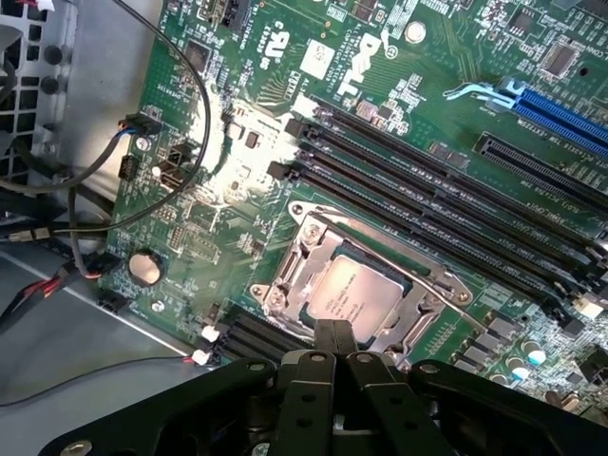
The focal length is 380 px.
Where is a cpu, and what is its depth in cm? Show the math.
Location: (353, 293)
Opposite edges: (317, 280), (386, 315)
Size in pixels = √((386 - 317)² + (315 - 280)²) = 77 px
Physical size ≈ 4.0 cm
Distance = focal length · physical size / size in pixels = 380 · 4.0 / 77 = 19.7 cm
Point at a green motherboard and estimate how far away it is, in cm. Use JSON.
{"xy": [238, 170], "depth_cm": 19.1}
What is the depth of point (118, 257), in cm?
22.9
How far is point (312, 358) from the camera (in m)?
0.112
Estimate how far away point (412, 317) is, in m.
0.192
